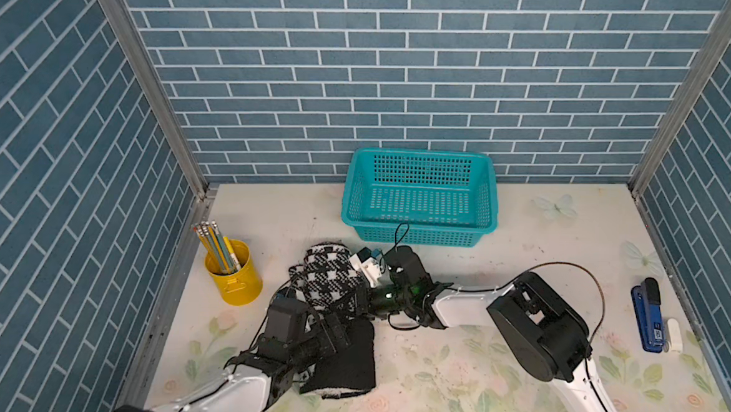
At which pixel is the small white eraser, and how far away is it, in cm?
(673, 327), 93.7 cm
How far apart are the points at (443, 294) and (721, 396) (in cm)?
58.9
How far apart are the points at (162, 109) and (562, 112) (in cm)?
92.9
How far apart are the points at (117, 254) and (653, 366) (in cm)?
109.5
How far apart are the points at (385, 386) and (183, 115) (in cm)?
78.1
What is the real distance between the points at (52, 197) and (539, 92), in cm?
97.2
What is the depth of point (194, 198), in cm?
126.4
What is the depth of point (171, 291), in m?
1.060
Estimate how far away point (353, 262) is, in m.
0.961
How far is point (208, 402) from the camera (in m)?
0.519
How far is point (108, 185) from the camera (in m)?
0.885
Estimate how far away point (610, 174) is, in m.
1.248
